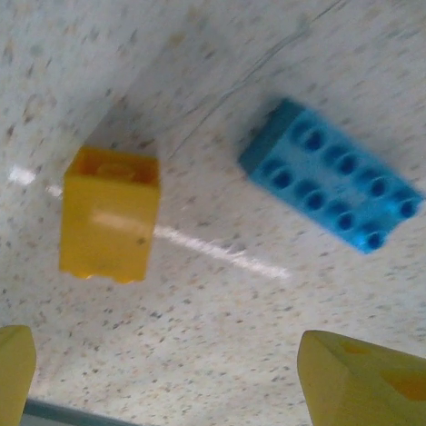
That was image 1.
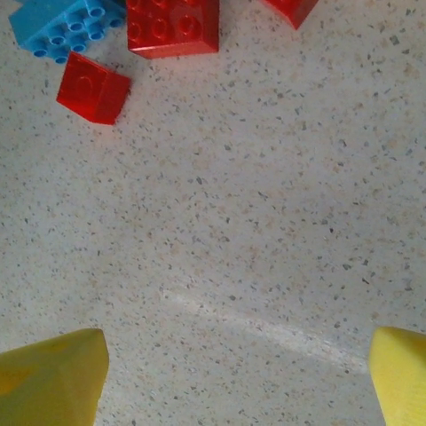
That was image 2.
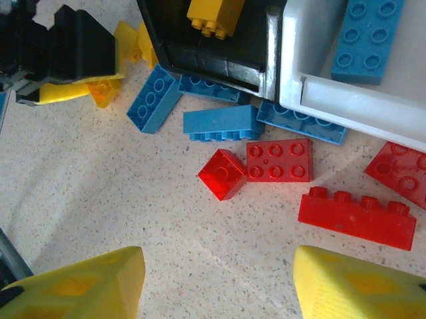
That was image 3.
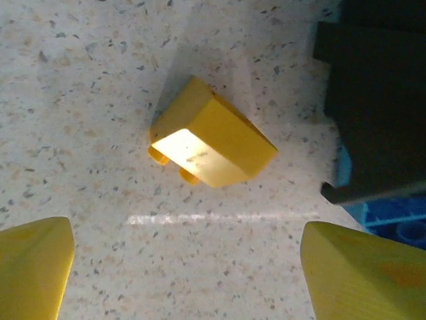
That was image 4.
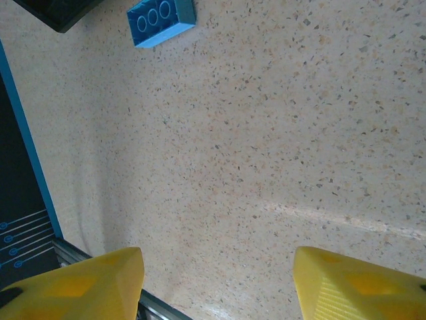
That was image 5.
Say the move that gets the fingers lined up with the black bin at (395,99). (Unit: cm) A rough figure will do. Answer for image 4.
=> 6 to the right; 3 up
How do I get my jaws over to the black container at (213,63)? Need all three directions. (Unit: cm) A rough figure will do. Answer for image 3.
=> 0 to the left; 5 up; 15 forward
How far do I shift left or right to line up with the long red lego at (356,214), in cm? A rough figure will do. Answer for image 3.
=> 9 to the right
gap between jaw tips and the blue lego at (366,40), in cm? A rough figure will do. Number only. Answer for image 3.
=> 17
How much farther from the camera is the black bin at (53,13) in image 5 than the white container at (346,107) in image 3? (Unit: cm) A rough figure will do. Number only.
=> 13
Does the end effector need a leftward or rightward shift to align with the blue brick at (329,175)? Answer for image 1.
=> right
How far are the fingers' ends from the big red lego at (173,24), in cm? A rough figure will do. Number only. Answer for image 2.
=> 16
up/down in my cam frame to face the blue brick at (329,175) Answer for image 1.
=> up
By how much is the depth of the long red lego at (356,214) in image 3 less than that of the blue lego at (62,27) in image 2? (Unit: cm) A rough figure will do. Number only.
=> 4
